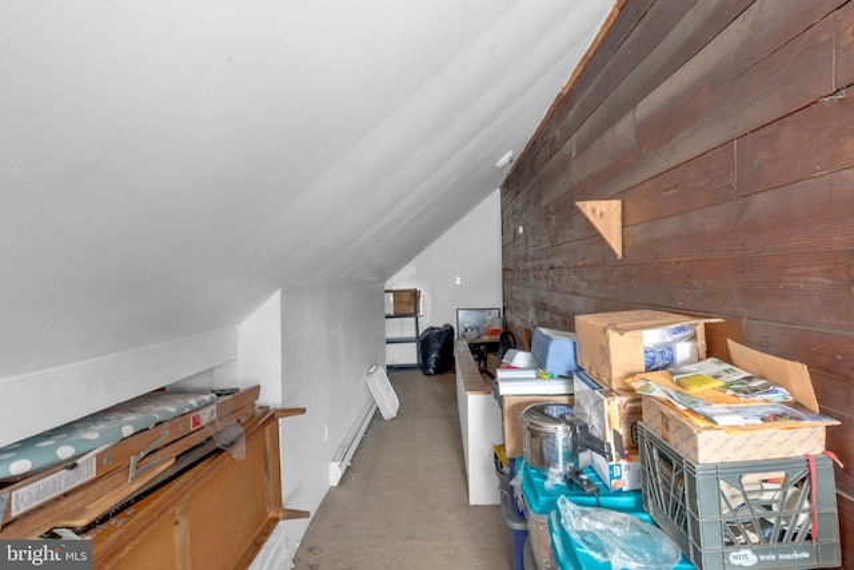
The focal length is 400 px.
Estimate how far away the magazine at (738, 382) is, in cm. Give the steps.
Edge pixels: (669, 370), (786, 388)
Real span ≈ 23.6 cm
Span in pixels = √((786 − 669)² + (388 − 370)²) = 118 px
Depth = focal length × real span ÷ span in pixels = 400 × 23.6 ÷ 118 = 80.0 cm
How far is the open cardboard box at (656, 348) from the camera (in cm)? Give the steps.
Edge pixels: (574, 333), (722, 321)
Real span ≈ 37.4 cm
Span in pixels = √((722 − 574)² + (333 − 321)²) = 148 px
Depth = focal length × real span ÷ span in pixels = 400 × 37.4 ÷ 148 = 101.1 cm
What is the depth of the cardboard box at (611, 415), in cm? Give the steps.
Edge pixels: (575, 371), (634, 457)
Real span ≈ 26.2 cm
Span in pixels = √((634 − 575)² + (457 − 371)²) = 104 px
Depth = focal length × real span ÷ span in pixels = 400 × 26.2 ÷ 104 = 100.8 cm
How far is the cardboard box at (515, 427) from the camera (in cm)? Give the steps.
Edge pixels: (499, 403), (573, 403)
Real span ≈ 27.9 cm
Span in pixels = 573 − 499 = 74 px
Depth = focal length × real span ÷ span in pixels = 400 × 27.9 ÷ 74 = 150.8 cm
